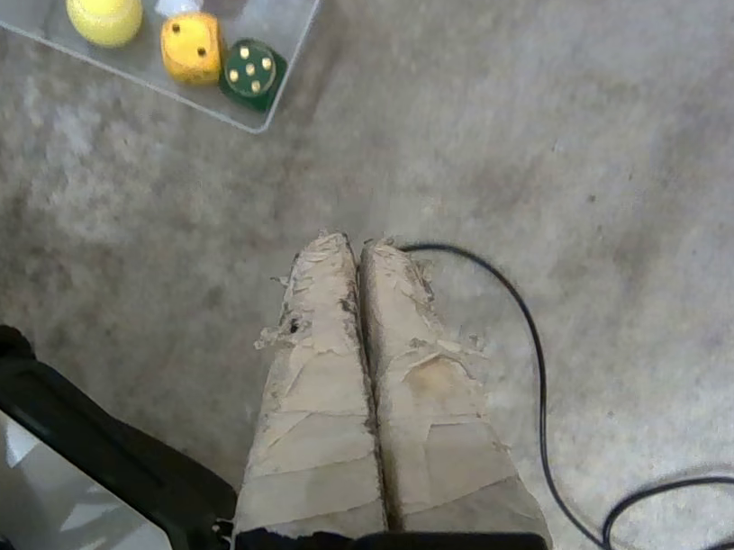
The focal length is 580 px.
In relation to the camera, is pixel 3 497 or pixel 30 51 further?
pixel 30 51

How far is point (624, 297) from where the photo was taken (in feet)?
1.952

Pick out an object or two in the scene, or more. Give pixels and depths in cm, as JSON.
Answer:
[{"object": "dark green die", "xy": [250, 71], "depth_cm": 50.4}]

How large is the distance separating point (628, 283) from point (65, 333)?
56.5 cm

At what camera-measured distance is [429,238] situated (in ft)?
1.893

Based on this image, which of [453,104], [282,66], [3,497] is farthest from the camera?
[453,104]

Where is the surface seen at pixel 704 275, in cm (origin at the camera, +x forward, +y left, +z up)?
(60.2, -32.7, -0.1)

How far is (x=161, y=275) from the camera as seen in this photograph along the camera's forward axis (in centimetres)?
56.2

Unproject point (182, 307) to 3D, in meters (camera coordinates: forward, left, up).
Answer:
(0.565, 0.188, -0.033)

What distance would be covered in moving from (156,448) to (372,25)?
44.6 cm

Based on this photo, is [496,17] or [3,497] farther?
[496,17]

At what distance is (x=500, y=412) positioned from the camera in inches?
23.38

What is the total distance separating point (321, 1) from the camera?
1.738ft

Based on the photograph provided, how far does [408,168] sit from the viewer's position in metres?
0.572

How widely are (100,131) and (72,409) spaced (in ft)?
0.985

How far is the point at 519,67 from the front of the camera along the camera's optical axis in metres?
0.573

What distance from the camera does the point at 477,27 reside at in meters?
0.568

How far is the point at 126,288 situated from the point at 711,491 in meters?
0.631
